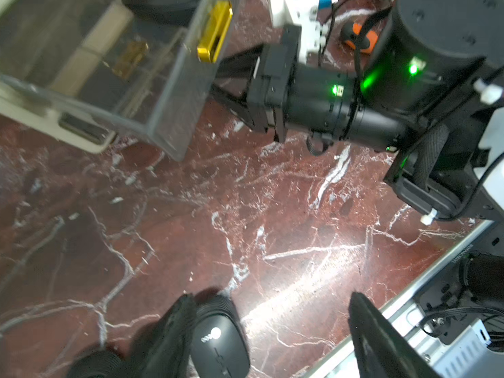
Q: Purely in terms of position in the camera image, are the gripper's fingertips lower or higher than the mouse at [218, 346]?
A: In the camera image, the gripper's fingertips appear higher than the mouse at [218, 346].
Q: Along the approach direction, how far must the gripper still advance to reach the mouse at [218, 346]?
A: Roughly 8.2 centimeters ahead of the tips.
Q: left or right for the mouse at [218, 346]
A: Left!
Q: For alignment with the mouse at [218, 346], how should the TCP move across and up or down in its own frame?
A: It's 5.8 centimeters to the left and 18.5 centimeters down in the gripper's frame.
